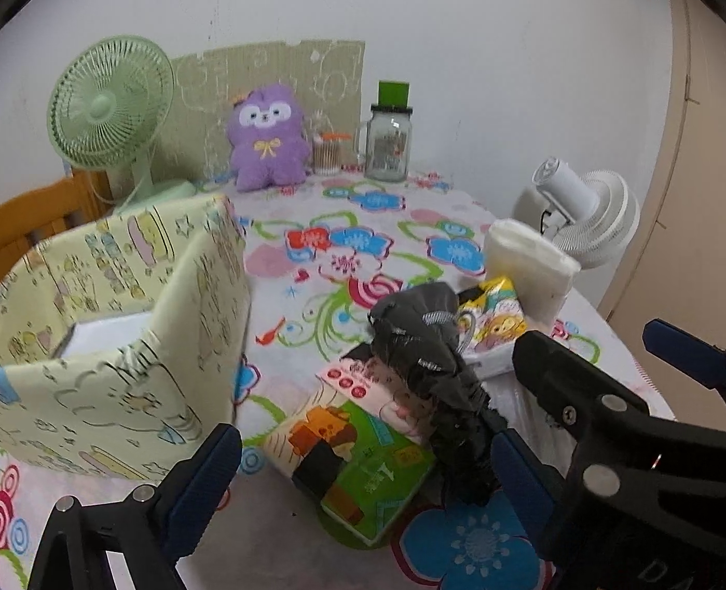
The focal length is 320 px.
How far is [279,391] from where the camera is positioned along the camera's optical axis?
0.621ft

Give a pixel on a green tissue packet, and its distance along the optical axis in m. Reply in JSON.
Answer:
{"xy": [356, 463], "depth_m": 0.128}

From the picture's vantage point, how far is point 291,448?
0.435 feet

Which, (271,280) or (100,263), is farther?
(271,280)

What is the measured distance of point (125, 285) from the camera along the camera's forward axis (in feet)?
0.675

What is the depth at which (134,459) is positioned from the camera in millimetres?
107

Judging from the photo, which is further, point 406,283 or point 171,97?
point 171,97

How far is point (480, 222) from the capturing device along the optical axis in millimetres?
430

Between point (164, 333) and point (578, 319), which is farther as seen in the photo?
point (578, 319)

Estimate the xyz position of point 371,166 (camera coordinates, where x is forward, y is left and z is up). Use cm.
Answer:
(54.3, -1.5, 23.2)

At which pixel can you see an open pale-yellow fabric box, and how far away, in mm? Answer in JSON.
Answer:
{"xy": [101, 327], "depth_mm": 210}

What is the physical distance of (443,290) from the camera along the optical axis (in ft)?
0.723

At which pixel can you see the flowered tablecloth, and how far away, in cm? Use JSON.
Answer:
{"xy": [309, 572], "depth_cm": 10.3}

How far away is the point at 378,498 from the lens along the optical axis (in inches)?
4.55

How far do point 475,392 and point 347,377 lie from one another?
83 mm

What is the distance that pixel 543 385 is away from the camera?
0.079 metres

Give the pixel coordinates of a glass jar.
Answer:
[386, 135]

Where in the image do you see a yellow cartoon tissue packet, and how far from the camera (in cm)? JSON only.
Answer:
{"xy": [495, 322], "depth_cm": 19.5}

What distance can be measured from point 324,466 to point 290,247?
25.2cm

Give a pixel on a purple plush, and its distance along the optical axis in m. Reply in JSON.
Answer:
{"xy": [268, 135], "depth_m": 0.476}

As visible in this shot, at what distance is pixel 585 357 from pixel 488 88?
2.174 ft

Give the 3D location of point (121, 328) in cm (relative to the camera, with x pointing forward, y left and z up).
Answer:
(21.1, 20.3, -2.0)

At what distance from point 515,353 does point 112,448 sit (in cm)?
17.6
